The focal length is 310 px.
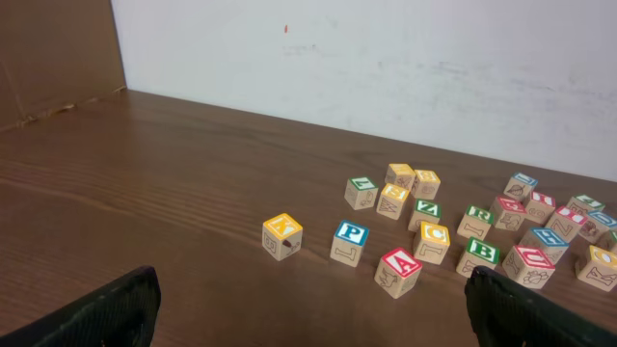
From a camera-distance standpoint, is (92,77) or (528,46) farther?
(92,77)

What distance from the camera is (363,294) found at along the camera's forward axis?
0.295 m

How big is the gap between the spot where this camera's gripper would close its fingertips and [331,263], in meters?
0.235

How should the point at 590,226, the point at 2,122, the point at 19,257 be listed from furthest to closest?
the point at 2,122 → the point at 590,226 → the point at 19,257

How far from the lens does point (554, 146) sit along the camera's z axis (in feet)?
1.827

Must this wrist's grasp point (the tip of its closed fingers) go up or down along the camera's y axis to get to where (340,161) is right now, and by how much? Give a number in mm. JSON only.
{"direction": "up", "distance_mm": 54}

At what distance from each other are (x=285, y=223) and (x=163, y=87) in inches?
20.13

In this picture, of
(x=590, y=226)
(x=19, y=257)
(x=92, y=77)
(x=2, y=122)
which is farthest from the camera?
(x=92, y=77)

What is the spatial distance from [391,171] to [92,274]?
14.46 inches

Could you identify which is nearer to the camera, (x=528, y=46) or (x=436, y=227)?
(x=436, y=227)

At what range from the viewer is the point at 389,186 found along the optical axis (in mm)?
403

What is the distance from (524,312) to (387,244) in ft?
0.961

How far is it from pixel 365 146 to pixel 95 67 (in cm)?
54.4

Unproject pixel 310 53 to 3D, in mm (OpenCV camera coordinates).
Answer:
(0, -220, 570)

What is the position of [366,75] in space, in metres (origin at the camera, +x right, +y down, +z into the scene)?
(0.102, -0.178, 0.568)

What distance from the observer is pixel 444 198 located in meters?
0.453

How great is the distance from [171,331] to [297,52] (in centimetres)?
48.7

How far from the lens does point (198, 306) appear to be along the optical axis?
0.869 ft

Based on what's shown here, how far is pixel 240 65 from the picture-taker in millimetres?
610

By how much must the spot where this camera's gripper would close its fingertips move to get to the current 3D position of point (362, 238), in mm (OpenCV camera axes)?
(53, 31, 220)

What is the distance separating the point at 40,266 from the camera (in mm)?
280

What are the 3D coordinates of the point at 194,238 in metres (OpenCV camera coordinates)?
(-0.123, 0.068, 0.331)

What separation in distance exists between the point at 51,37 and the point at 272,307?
58.0 centimetres

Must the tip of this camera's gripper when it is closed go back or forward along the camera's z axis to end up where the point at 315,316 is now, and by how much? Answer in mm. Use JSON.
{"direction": "forward", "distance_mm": 174}

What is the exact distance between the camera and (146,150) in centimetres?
47.1

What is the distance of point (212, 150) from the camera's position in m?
0.494

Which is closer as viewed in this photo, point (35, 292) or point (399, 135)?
point (35, 292)
